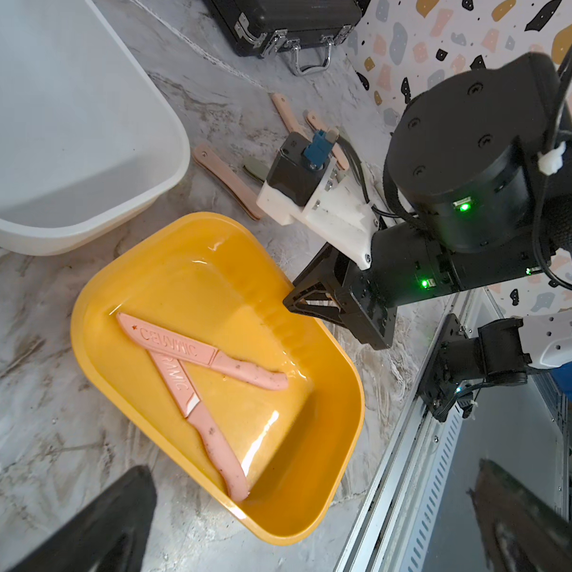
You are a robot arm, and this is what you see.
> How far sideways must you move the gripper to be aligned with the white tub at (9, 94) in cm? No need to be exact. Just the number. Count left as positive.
24
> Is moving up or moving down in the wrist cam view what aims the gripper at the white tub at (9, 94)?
up
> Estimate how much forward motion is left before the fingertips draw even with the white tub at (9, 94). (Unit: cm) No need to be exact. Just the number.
23
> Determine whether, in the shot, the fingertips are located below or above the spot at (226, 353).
below
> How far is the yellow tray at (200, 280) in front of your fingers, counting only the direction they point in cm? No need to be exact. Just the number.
22
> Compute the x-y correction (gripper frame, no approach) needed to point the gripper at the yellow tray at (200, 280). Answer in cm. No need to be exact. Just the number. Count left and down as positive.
(11, 4)
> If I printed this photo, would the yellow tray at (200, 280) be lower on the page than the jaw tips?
no
